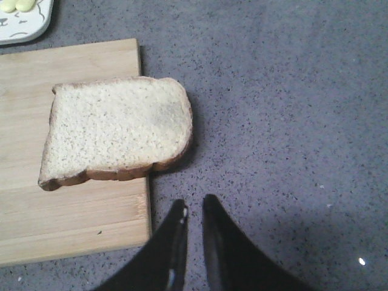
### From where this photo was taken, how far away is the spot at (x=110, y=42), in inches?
14.4 in

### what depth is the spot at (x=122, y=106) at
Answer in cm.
29.6 cm

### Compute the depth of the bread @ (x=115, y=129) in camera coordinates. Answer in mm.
283 mm

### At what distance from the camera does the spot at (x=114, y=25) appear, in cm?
40.5 cm

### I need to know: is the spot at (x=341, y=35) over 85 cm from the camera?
No

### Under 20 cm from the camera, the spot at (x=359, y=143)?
No

